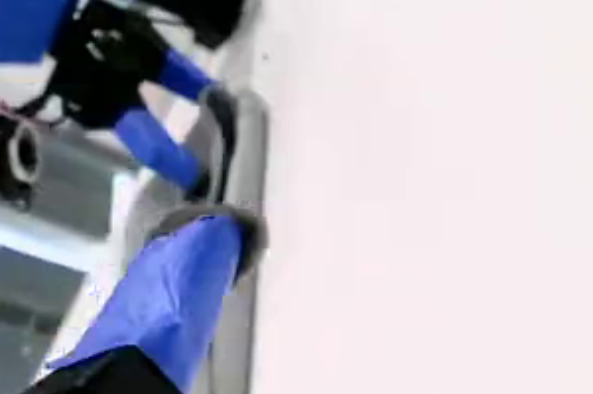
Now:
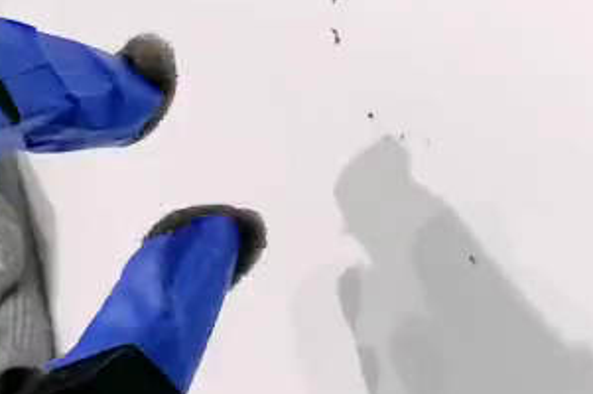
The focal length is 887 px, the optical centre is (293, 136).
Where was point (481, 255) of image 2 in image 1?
out of view
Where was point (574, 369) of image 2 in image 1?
out of view
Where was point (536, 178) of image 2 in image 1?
out of view
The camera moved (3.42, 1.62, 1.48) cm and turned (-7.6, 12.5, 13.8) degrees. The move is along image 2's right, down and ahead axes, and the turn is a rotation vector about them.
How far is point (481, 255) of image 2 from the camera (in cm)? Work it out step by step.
In image 1: out of view, so can't triangulate
Depth by eye ≈ 12.9 cm
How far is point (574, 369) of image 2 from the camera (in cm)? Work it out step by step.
In image 1: out of view, so can't triangulate
Depth by eye ≈ 11.5 cm
